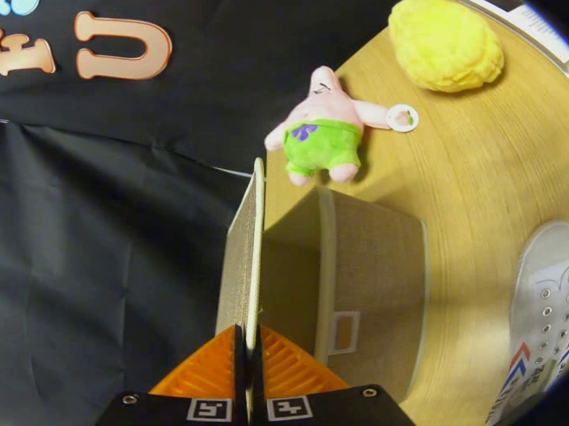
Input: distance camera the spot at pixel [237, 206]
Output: 957 mm
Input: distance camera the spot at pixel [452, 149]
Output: 269 mm
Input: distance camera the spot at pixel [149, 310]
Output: 728 mm
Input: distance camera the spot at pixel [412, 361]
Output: 221 mm
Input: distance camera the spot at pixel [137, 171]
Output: 827 mm
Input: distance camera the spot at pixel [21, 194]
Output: 603 mm
